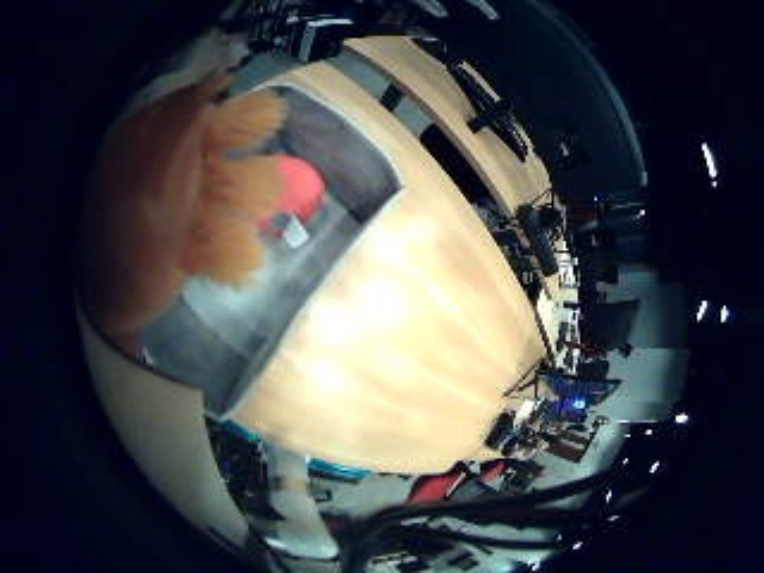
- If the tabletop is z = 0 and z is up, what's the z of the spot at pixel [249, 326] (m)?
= 0.040
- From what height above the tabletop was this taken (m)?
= 0.325
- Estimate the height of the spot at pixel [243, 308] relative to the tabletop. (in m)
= 0.038
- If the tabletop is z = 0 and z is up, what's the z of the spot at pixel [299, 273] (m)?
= 0.033
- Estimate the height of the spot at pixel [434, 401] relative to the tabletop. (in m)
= 0.000
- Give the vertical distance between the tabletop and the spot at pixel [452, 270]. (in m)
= 0.000
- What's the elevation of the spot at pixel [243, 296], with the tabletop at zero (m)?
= 0.037
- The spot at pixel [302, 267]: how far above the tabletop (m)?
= 0.031
